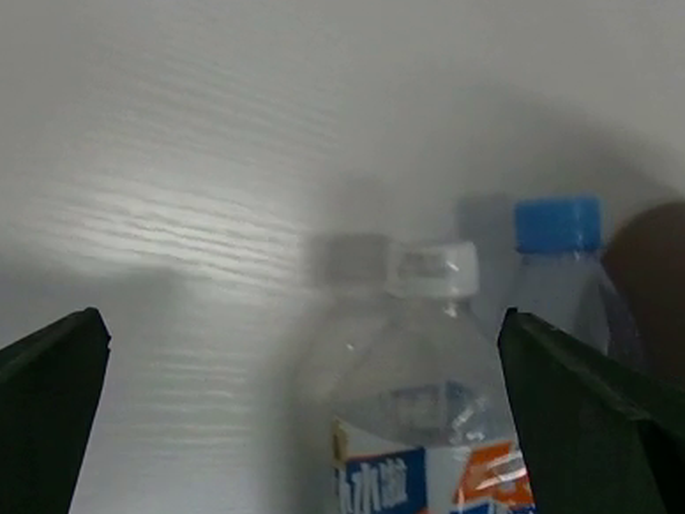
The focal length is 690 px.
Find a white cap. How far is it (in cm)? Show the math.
Position in the image: (428, 269)
Edges: (389, 271), (477, 271)
Apparent size = 477 − 389 = 88 px
Real size ≈ 3.0 cm
Depth = focal length × real size / apparent size = 690 × 3.0 / 88 = 23.5 cm
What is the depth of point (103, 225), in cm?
21.0
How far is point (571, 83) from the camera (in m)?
0.32
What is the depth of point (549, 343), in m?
0.12
